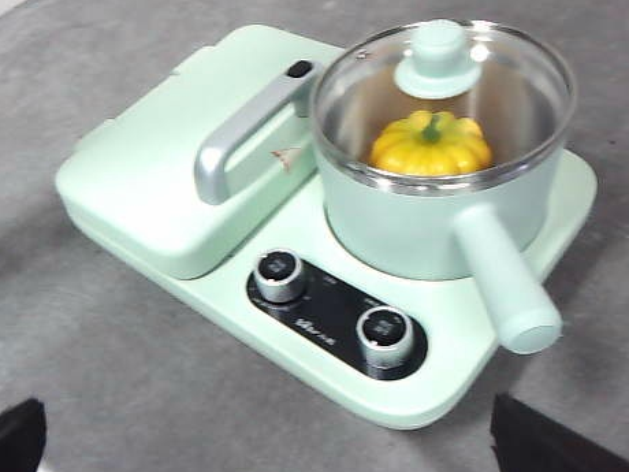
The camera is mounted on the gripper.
Width-wise, the lid at (x=416, y=73) comes in at 99mm.
When the lid at (x=416, y=73) and the pumpkin at (x=423, y=144) are compared by camera distance, the farther is the pumpkin.
In the real scene, the pumpkin at (x=423, y=144) and the lid at (x=416, y=73) are separated by 65mm, point to point.
In the real world, the longest dimension of the lid at (x=416, y=73) is about 152mm.
